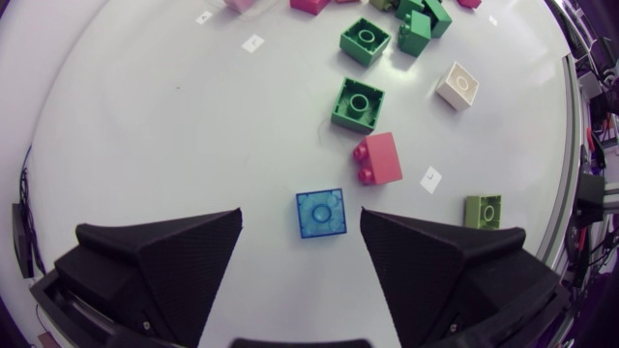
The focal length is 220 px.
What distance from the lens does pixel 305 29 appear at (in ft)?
0.60

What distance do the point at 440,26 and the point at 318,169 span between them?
186mm

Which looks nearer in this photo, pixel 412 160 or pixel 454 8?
pixel 412 160

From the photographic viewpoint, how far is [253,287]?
15.5 cm

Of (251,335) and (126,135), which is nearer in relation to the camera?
(251,335)

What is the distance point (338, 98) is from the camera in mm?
147

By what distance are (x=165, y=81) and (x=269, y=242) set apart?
18.7 centimetres

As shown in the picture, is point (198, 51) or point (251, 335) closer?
point (251, 335)

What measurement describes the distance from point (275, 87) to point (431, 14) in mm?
172

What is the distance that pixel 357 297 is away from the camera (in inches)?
5.82

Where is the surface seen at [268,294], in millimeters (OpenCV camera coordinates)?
(-26, 112, 153)

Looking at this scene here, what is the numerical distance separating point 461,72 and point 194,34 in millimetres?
271

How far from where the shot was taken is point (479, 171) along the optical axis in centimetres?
15.4

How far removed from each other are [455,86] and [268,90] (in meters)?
0.16

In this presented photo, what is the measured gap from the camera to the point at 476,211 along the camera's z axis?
0.13 meters

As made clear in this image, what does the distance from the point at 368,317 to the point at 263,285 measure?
0.10 meters

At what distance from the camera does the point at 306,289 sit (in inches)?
5.98

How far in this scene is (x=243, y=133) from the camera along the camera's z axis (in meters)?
0.17

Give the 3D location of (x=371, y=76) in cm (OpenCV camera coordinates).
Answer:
(6.1, -6.9, 17.2)

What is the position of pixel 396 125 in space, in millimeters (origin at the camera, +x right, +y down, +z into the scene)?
(78, -27, 165)

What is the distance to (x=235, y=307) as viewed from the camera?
0.500ft
